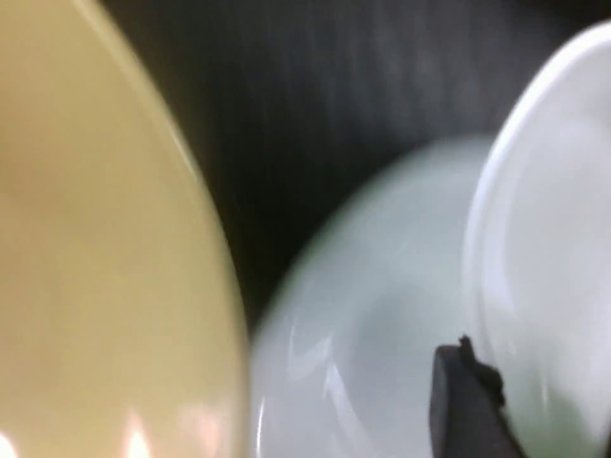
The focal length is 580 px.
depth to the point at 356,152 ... 0.186 meters.
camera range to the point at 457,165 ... 0.182 meters.
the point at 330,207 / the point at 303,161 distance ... 0.017 meters.
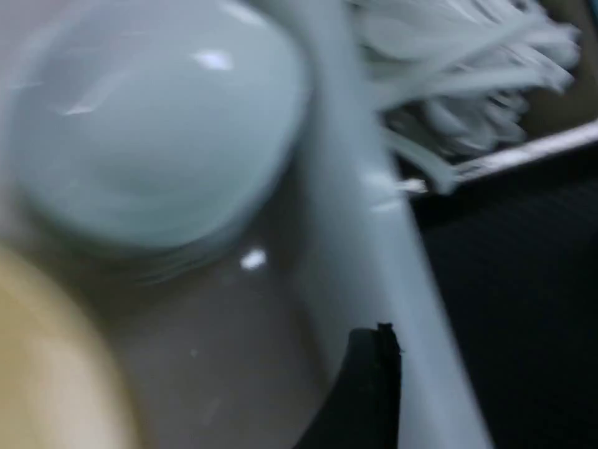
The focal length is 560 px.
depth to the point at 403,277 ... 0.266 meters.
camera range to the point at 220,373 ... 0.369 meters.
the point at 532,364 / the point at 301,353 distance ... 0.180 meters.
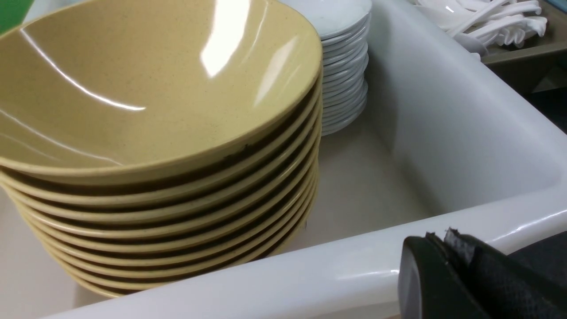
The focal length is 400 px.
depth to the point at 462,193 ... 0.341 meters.
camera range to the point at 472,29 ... 0.470 meters.
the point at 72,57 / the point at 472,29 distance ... 0.421 meters.
